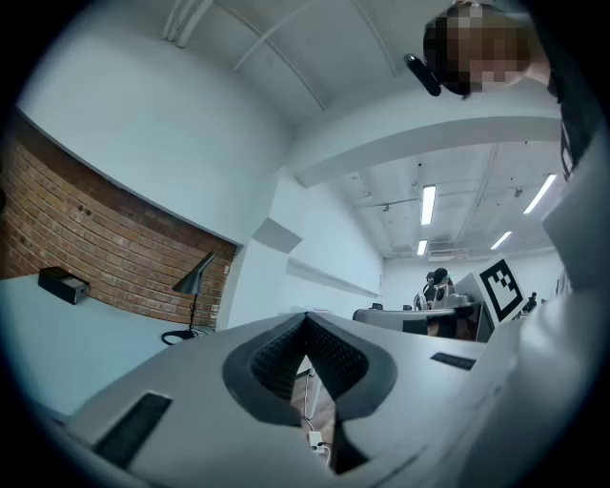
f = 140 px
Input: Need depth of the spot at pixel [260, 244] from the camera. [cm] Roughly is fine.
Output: around 107 cm
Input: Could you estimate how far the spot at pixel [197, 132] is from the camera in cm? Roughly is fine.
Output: around 74 cm
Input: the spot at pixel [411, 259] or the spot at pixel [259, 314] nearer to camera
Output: the spot at pixel [259, 314]
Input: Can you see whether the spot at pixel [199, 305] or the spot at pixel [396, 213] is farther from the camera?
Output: the spot at pixel [396, 213]
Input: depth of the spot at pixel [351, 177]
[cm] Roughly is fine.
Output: around 236 cm
